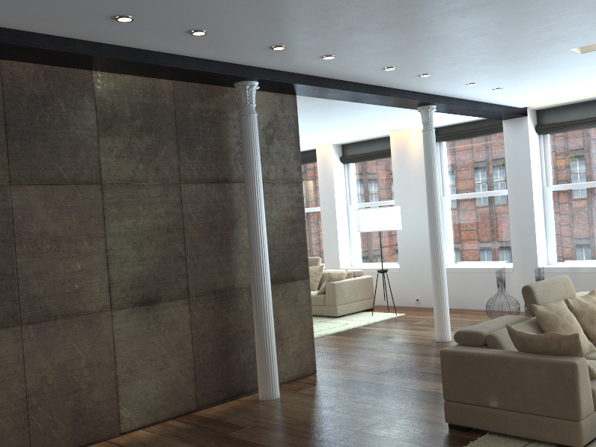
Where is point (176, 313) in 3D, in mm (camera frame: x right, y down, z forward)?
(-1044, 772, 5694)

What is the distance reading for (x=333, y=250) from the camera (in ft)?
41.0

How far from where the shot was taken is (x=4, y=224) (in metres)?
4.70

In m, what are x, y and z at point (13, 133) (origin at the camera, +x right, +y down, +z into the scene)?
(-2.05, -0.65, 4.78)

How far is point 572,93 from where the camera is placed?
8606 millimetres

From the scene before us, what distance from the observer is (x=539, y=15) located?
4.96 meters

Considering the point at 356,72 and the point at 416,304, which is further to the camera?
the point at 416,304

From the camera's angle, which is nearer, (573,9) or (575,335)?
(575,335)

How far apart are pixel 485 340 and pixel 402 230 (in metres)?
6.62

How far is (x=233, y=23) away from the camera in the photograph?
4616 millimetres

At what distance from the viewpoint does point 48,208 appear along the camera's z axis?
4.93 m

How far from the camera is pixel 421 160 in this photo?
36.2 feet

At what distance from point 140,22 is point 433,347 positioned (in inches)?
202

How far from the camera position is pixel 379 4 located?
442 centimetres

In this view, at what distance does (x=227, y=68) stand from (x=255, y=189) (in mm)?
1090

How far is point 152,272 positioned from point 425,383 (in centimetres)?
272

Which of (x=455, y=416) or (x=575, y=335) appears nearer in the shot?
(x=575, y=335)

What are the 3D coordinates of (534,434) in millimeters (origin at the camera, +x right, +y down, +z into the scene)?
(1553, 1389, 4355)

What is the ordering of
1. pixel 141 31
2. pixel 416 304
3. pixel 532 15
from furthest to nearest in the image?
pixel 416 304
pixel 532 15
pixel 141 31

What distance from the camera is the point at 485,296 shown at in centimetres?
1033

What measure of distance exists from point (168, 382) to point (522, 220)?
6.29 metres

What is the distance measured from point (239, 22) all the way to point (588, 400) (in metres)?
3.40

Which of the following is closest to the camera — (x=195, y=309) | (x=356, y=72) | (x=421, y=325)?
(x=195, y=309)
